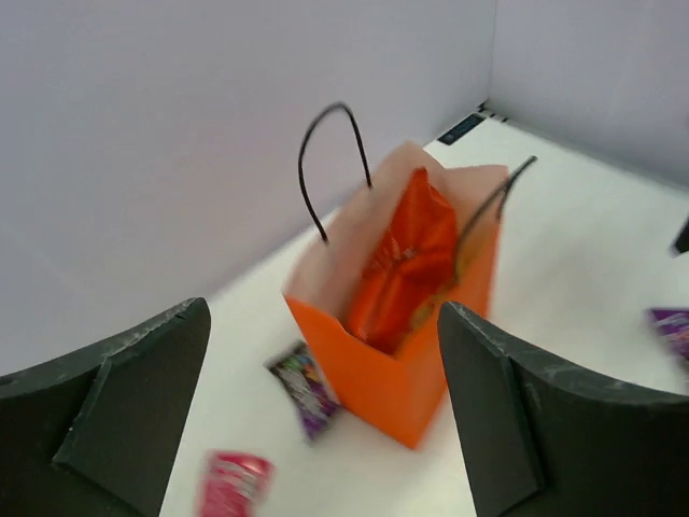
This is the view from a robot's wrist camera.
How much more forward travel do the fingers need to be level with the chip bag located at column 404, row 259 in centimetres? Digits only.
Answer: 14.5
Estimate the left/right move needed to align the gripper with the chip bag located at column 404, row 259. Give it in centimetres.
Answer: right by 6.1
